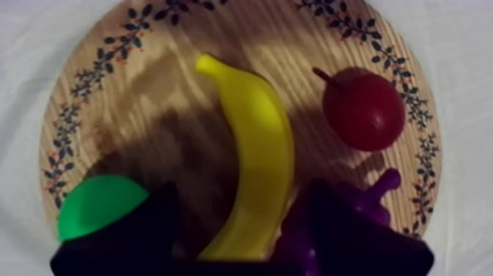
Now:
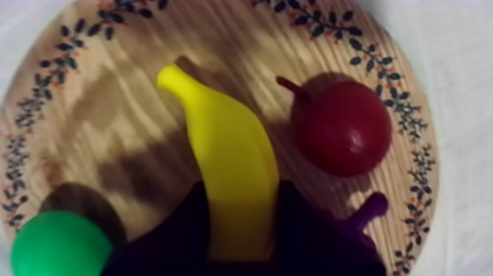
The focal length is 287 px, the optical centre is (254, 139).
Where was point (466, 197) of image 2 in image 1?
[464, 186]
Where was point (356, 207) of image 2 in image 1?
[371, 182]
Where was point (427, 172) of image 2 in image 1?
[431, 158]
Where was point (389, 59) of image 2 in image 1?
[403, 60]
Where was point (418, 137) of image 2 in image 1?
[424, 126]
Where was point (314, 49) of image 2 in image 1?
[344, 47]
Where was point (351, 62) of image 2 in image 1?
[372, 60]
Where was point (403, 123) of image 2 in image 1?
[412, 113]
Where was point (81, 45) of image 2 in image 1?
[147, 27]
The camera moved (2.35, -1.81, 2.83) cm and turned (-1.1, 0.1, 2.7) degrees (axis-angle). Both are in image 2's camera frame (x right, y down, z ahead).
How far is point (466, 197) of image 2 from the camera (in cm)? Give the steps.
In image 1: (464, 186)
Lens distortion: too large to triangulate
Depth by eye: about 19.0 cm
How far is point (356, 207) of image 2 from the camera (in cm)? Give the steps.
In image 1: (371, 182)
Lens distortion: too large to triangulate
Depth by eye: about 17.2 cm
